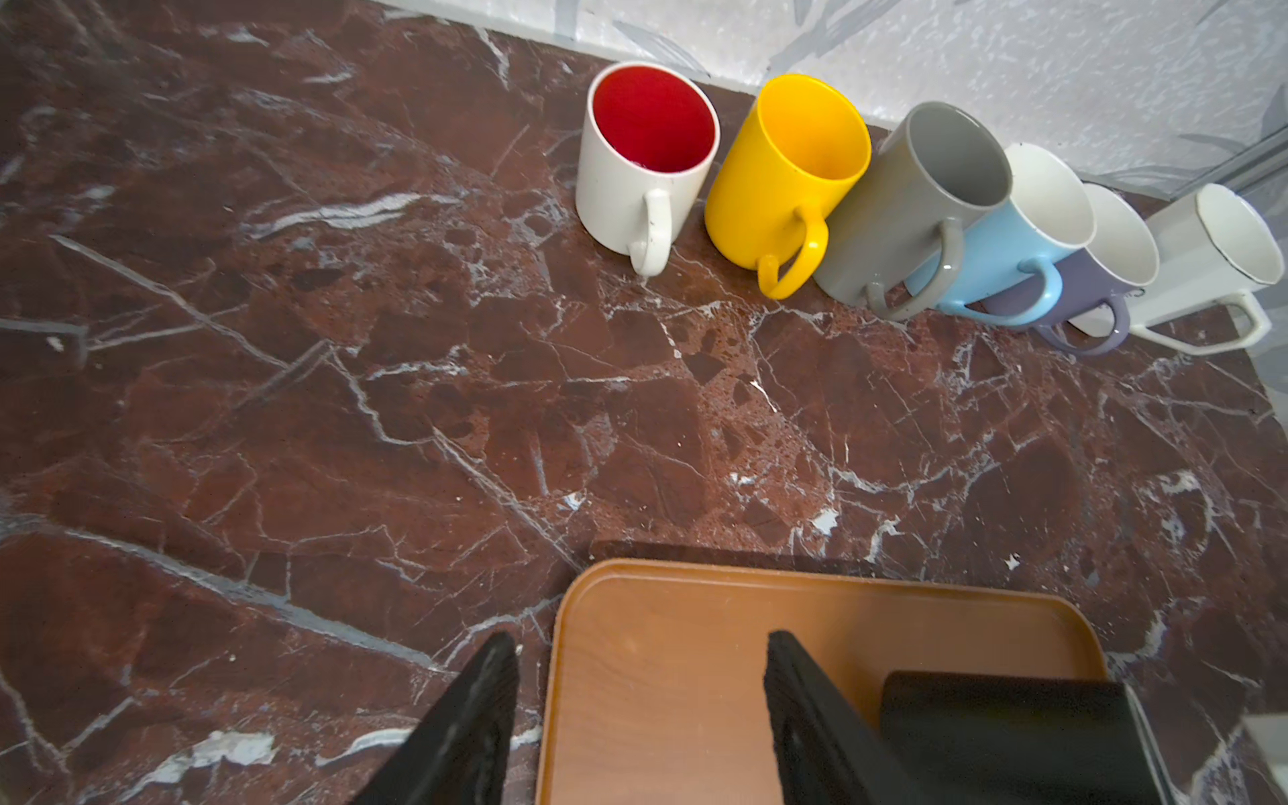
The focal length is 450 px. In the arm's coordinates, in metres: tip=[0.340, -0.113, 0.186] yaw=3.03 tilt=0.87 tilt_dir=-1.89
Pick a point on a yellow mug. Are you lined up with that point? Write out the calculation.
Yellow mug: at (825, 157)
Going straight down, the gripper lands at: (562, 619)
Error right in the image ≈ 0.161 m
Error up in the image ≈ 0.280 m
Image right, in the arm's axes = (cos(yaw), sin(yaw)) = (cos(3.03), sin(3.03)) = (-0.994, 0.111)
Image up, in the arm's axes = (-sin(yaw), cos(yaw)) = (-0.111, -0.994)
Move = error right * image right + error up * image up = 0.161 * (-0.994, 0.111) + 0.280 * (-0.111, -0.994) = (-0.191, -0.260) m
Target = tip + move = (0.340, -0.113) + (-0.191, -0.260) = (0.149, -0.373) m
Length of the move = sqrt((-0.191)^2 + (-0.260)^2) = 0.323 m
Lined up (within 0.02 m)? 0.323 >= 0.02, so no
